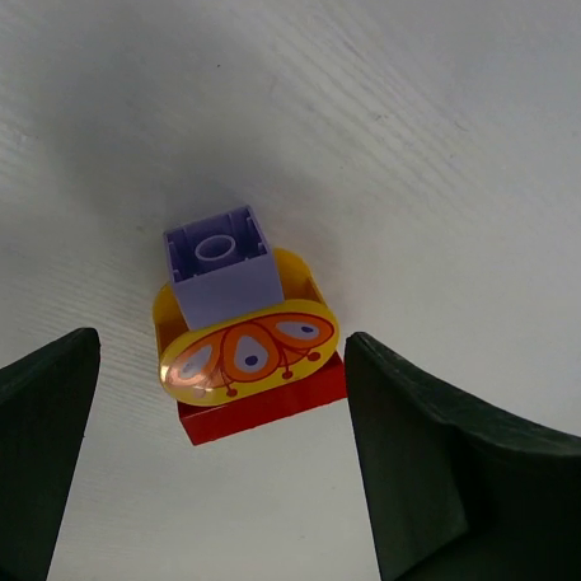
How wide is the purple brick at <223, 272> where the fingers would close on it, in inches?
1.2 in.
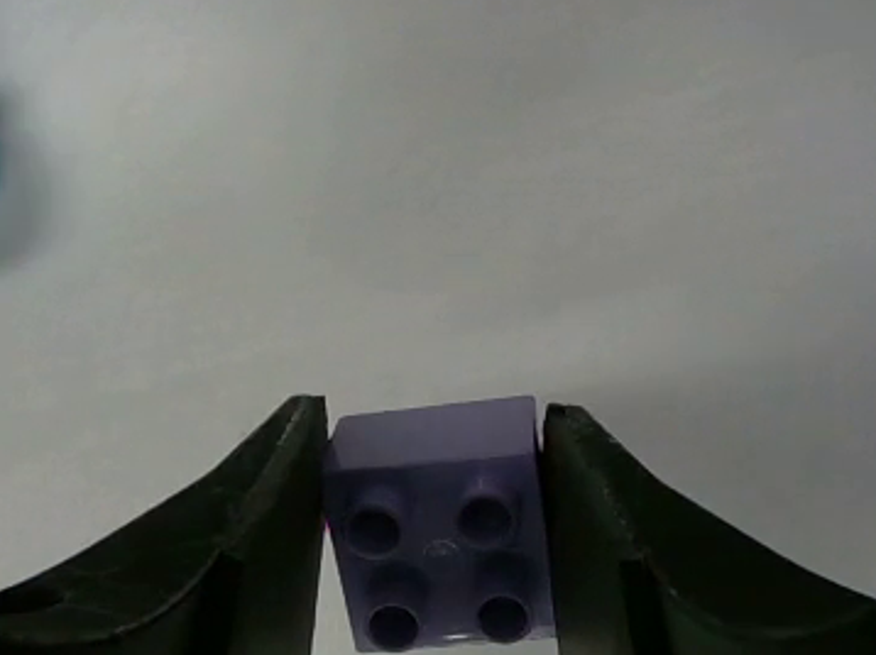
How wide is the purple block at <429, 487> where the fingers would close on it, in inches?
1.1 in.
